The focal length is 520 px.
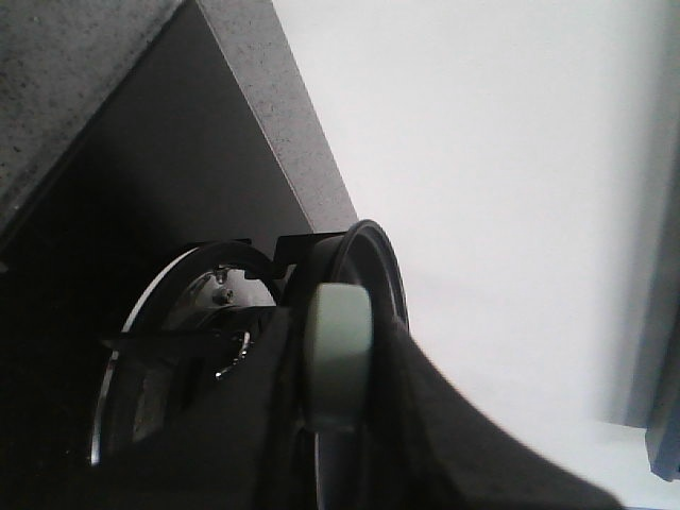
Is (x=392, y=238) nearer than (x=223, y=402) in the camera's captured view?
No

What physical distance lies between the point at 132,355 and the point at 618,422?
0.81 m

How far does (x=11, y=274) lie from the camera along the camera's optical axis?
0.570ft

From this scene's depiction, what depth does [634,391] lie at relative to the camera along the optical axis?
0.71 meters

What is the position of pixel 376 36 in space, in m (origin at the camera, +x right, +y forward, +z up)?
(0.027, 0.390, 0.145)

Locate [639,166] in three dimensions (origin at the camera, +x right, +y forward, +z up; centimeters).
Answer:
(24.3, 42.9, 5.3)

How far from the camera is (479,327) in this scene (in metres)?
0.67

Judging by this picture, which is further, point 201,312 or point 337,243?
point 201,312

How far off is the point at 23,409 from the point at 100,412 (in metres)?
0.03

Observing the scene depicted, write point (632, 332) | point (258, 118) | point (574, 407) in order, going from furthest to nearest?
point (574, 407) → point (632, 332) → point (258, 118)

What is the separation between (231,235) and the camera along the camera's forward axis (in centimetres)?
30.7

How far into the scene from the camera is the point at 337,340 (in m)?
0.10

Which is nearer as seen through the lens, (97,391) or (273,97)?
(97,391)

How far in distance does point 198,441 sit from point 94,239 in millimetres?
169

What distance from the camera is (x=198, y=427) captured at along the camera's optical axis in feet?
0.22

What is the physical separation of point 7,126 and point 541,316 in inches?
22.82

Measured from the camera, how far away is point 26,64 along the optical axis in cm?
18.7

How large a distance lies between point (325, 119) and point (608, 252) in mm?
305

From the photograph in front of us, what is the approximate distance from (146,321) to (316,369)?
0.466 feet

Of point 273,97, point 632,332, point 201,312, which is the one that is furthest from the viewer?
point 632,332

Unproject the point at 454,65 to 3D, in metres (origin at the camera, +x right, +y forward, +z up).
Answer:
(0.085, 0.394, 0.125)

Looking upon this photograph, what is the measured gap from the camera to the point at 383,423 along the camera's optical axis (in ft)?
0.29

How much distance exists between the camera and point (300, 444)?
10.5 centimetres
